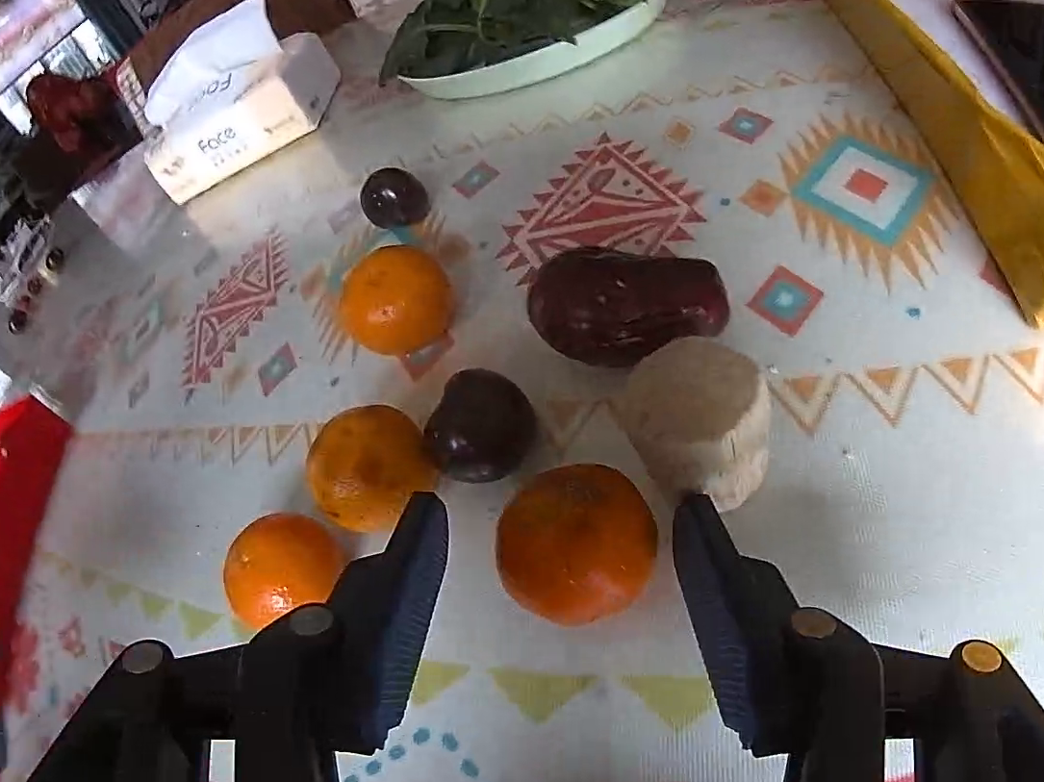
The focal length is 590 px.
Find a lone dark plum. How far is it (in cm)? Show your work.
Position in the image: (394, 197)
Endpoints: (362, 212), (424, 186)
Size in pixels = √((424 − 362)² + (212 − 186)²) = 67 px
Physical size ≈ 2.7 cm
Distance from the camera = focal length × physical size ÷ size in pixels = 590 × 2.7 ÷ 67 = 23.8 cm
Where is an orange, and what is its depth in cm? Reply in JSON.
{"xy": [577, 545], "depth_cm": 10.4}
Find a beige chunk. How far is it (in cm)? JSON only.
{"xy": [700, 426], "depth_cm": 10.7}
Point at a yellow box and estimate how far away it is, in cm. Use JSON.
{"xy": [999, 152], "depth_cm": 11.3}
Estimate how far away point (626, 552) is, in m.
0.10
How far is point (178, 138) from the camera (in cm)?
33.7
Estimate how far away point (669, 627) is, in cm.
11.6
